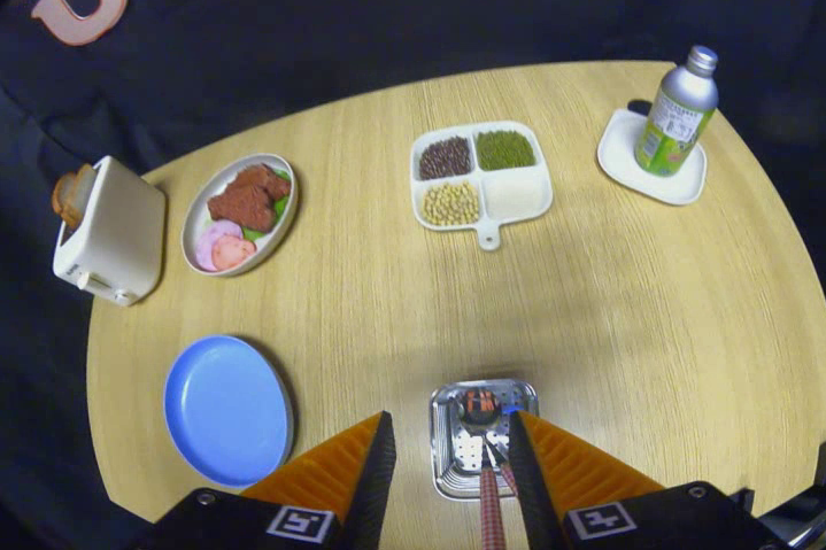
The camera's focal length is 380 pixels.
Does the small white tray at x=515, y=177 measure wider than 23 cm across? no
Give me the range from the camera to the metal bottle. roughly 26.1 cm
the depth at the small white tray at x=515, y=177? roughly 40.2 cm
